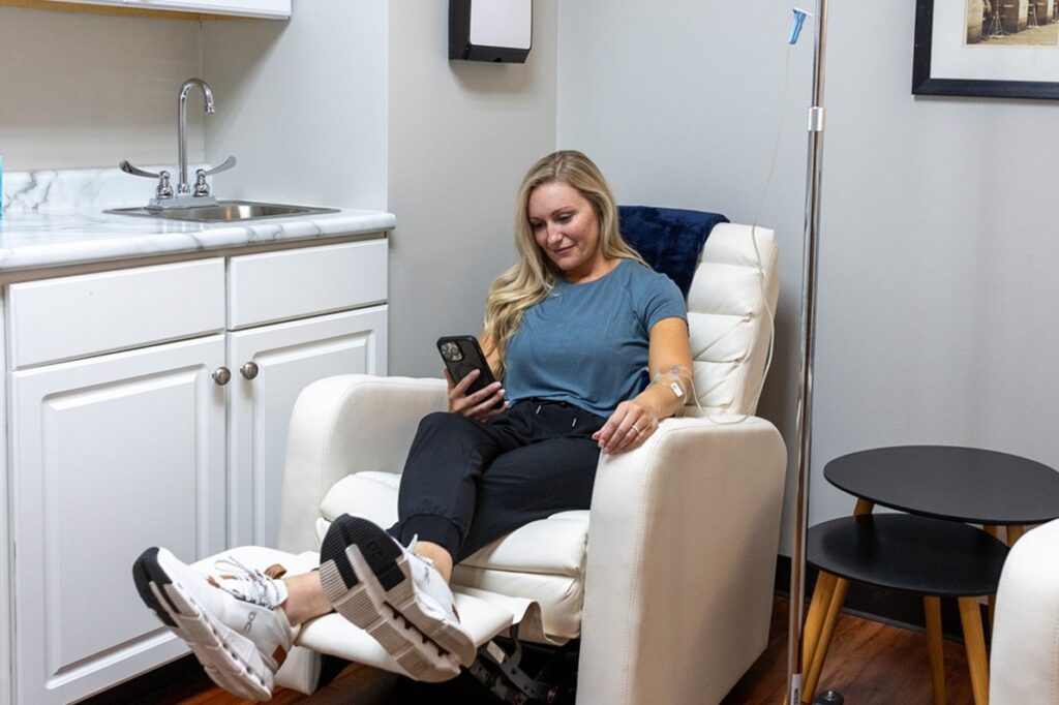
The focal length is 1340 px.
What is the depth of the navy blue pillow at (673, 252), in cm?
290.8
